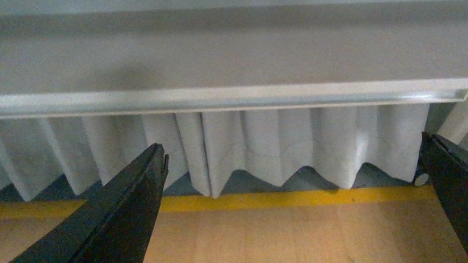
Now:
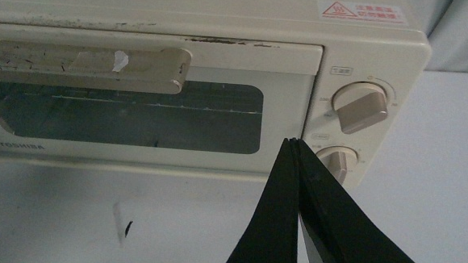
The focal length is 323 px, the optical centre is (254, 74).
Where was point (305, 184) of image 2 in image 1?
on the gripper
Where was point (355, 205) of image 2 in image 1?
on the gripper
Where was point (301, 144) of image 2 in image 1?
on the gripper
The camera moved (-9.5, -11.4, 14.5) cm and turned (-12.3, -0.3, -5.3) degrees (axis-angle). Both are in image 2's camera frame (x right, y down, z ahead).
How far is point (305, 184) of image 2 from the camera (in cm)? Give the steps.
Same point in image 1: it moves with the camera, so can't triangulate
Depth by eye ≈ 7.8 cm
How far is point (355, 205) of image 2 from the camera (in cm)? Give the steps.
Same point in image 1: it moves with the camera, so can't triangulate
Depth by eye ≈ 7.0 cm
